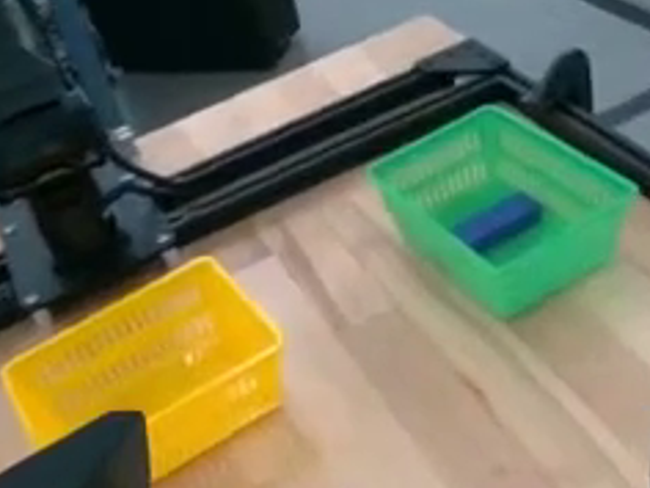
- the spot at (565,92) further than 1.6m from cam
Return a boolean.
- false
